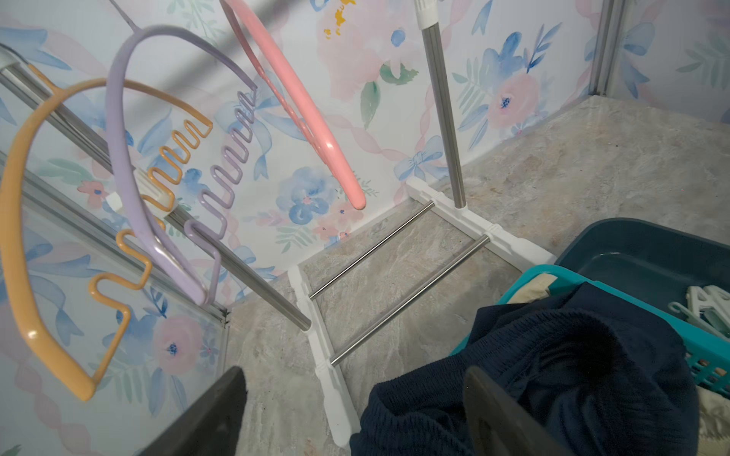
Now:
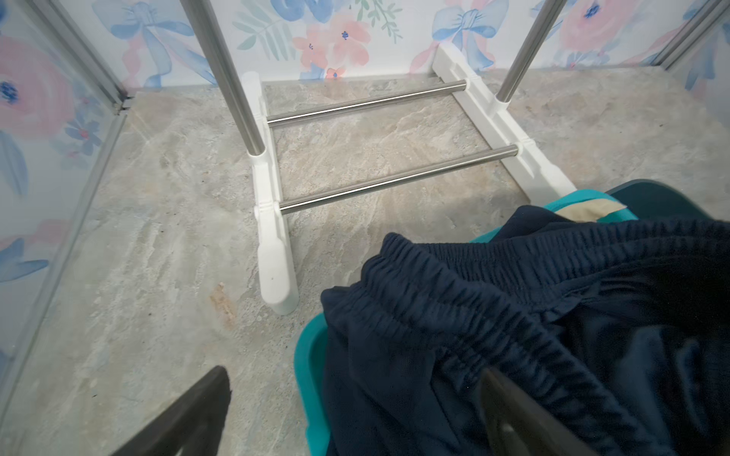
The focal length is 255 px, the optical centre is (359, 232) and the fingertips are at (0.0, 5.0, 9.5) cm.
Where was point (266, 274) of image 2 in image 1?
[333, 422]
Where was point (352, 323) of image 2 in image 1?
out of view
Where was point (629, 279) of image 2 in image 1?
[559, 348]
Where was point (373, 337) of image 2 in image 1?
out of view
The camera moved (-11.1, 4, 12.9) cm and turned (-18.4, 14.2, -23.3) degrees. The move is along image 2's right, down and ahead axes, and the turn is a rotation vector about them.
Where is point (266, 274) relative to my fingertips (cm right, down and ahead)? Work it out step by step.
Match in image 1: (333, 422)
Lens distortion: small, but non-square pixels can throw off triangulation
Depth by eye ~ 27.5 cm
Right of the camera ~ -10.0 cm
Down from the camera ~ 4.3 cm
From the fingertips = (right, down, depth) - fingertips = (-10.0, 4.3, 27.5) - (0.0, 5.0, 9.5) = (-10.0, -0.7, 18.0) cm
Between the fingers? no
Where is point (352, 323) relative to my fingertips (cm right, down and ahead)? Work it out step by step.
Match in image 1: out of view, so can't triangulate
Depth by eye ~ 12.0 cm
Right of the camera ~ -0.3 cm
Down from the camera ~ 4.0 cm
From the fingertips = (right, down, depth) - fingertips = (-0.3, 4.0, 12.0) - (0.0, 5.0, 9.5) = (-0.3, -1.0, 2.5) cm
Between the fingers? no
